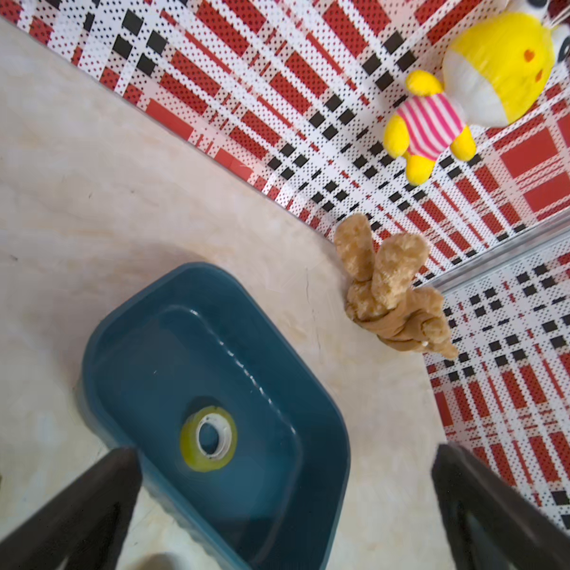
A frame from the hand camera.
**Gripper shoves the tape roll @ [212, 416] sideways, camera view: which way does it go, right or left?**
Left

**Putting the tape roll and the yellow plush toy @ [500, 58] in a lunchbox without changing their sideways order in the image, on which side does the tape roll end up: left or right?**
Left

